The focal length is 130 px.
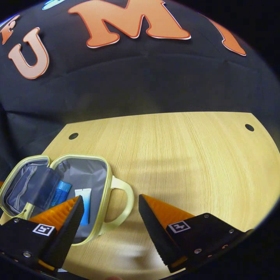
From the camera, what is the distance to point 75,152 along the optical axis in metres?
0.450

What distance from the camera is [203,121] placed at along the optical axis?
0.506 m

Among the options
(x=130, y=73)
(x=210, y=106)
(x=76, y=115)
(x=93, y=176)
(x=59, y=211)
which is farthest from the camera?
(x=76, y=115)

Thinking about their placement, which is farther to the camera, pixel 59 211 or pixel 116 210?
pixel 116 210

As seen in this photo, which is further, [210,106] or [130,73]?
[210,106]

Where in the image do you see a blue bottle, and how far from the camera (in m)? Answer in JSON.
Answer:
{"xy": [61, 190], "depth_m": 0.283}

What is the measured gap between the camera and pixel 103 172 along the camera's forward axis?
0.343 metres

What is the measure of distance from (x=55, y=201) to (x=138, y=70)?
21.64 inches

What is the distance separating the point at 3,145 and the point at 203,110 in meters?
1.149

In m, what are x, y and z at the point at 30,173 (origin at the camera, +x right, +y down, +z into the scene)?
(-0.396, 0.144, 0.316)

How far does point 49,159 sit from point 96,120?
0.358 m

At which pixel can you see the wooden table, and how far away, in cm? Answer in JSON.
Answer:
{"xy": [187, 155], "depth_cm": 38.1}

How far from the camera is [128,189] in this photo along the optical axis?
263mm

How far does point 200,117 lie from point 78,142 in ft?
1.840

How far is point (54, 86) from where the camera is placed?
16.31 inches

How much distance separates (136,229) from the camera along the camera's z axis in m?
0.219

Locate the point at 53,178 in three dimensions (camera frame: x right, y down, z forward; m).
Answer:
(-0.252, 0.135, 0.290)

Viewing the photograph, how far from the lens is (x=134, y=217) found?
0.804 ft

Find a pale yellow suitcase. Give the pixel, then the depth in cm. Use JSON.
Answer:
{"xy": [90, 158], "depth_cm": 32.9}

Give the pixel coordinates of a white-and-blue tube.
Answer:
[84,196]

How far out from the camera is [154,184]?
315 millimetres
